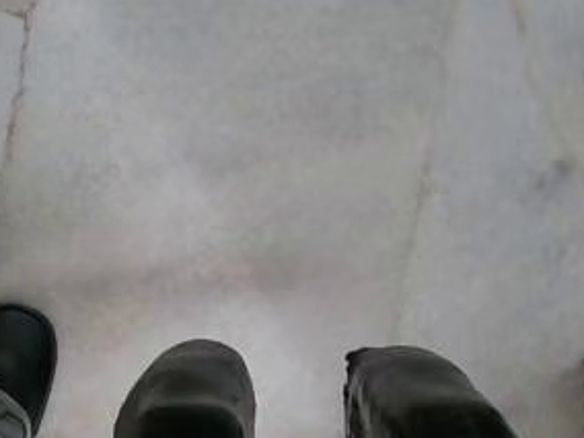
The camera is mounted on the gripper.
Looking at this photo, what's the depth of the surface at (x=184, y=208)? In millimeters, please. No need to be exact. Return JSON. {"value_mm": 633}
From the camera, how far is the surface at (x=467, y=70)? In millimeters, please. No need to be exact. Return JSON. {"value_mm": 687}
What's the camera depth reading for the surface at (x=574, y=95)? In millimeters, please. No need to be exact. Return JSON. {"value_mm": 711}
